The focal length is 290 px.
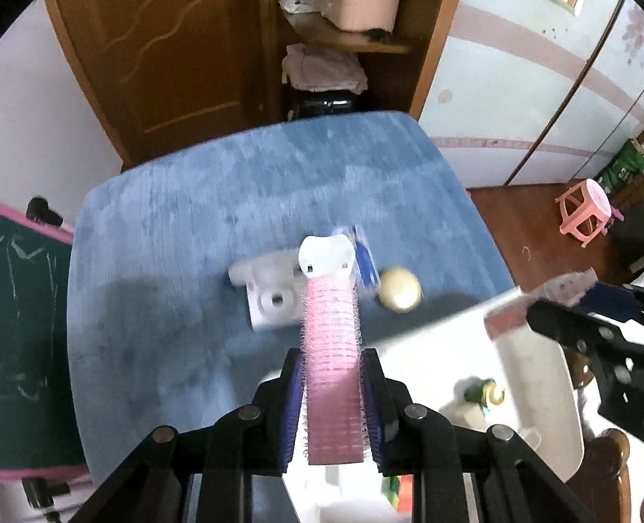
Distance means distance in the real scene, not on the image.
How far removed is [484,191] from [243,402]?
4.831ft

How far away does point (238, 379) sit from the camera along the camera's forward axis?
11.33 inches

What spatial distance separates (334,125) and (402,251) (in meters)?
0.261

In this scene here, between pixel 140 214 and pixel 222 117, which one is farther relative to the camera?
pixel 222 117

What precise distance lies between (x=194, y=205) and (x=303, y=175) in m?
0.165

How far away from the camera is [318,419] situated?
3.60 inches

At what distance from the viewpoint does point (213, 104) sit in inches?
46.49

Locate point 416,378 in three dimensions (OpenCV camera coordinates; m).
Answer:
(0.107, 0.130, 0.292)

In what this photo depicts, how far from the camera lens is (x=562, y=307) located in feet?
0.308

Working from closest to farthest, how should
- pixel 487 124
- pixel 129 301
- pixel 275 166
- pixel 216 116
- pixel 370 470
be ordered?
pixel 370 470 → pixel 129 301 → pixel 275 166 → pixel 487 124 → pixel 216 116

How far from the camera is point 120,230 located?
367 millimetres

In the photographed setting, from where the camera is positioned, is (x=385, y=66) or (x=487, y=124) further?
(x=487, y=124)

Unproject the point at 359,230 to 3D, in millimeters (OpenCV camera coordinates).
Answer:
(44, -37, 335)

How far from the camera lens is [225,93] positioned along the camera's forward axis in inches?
45.02

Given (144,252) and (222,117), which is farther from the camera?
(222,117)

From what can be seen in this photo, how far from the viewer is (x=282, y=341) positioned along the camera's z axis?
1.009ft

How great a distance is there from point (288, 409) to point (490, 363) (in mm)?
322

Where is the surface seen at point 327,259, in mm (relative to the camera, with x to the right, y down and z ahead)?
(2, -1, 130)

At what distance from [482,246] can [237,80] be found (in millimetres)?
1266

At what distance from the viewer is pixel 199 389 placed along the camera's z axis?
0.919ft

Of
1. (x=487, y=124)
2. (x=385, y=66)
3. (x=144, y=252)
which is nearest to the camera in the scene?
(x=144, y=252)

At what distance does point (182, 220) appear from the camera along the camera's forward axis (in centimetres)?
37.4

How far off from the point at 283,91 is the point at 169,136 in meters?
0.628
